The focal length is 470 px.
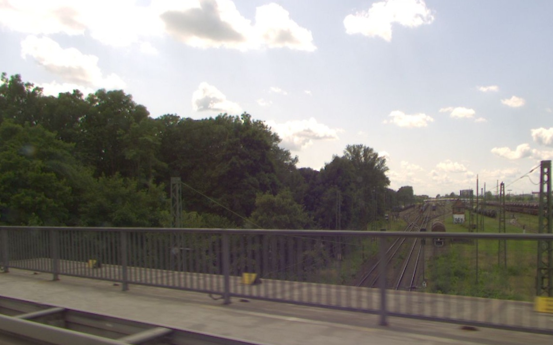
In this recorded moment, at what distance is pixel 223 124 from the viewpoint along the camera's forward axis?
7776 cm

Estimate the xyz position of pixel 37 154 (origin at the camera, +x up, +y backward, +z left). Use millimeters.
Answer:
(1507, -48379, 22997)

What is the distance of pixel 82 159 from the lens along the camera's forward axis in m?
57.8

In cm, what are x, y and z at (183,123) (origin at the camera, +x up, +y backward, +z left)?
(669, -7048, 1321)

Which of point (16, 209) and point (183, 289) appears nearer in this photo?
point (183, 289)

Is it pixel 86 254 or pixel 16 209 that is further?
pixel 16 209

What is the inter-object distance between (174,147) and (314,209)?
24.3 metres

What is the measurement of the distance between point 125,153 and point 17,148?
823 inches

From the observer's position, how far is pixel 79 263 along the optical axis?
8.91 m

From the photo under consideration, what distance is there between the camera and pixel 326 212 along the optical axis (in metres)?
72.1

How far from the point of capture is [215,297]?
22.7ft

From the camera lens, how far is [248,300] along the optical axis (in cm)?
639

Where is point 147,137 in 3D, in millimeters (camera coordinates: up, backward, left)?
(3692, -56908, 14737)

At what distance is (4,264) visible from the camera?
11.0m

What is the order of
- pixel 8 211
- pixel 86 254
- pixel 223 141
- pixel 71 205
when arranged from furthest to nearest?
pixel 223 141
pixel 71 205
pixel 8 211
pixel 86 254

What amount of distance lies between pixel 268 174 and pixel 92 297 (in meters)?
60.2

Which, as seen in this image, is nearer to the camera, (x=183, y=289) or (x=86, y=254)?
(x=183, y=289)

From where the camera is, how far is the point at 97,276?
9.70m

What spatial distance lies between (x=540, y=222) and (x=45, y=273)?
60.6 feet

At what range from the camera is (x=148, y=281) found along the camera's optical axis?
831 centimetres

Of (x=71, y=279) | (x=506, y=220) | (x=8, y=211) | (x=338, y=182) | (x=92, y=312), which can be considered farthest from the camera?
(x=338, y=182)

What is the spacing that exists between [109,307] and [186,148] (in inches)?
2591

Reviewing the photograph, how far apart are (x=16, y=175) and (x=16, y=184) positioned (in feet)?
3.28
